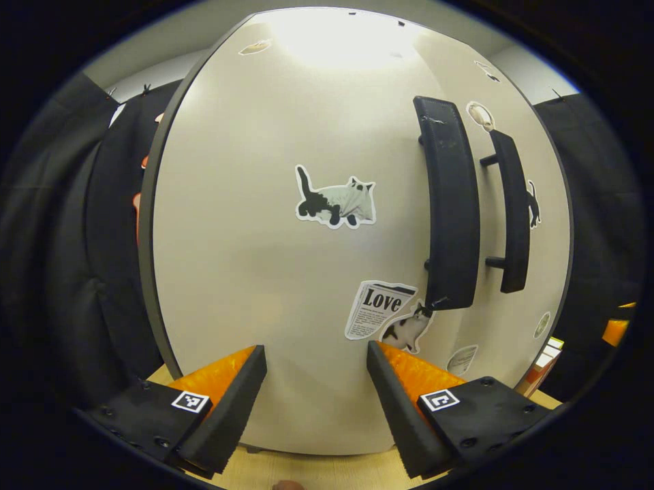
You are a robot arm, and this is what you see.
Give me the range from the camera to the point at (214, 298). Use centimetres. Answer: 14.2cm
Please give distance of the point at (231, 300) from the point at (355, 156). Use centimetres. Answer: 14.6cm
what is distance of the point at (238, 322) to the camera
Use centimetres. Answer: 14.3cm
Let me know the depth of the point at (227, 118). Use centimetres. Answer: 13.6cm
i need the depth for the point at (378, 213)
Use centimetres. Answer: 14.2cm
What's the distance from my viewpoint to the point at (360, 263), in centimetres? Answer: 14.4cm
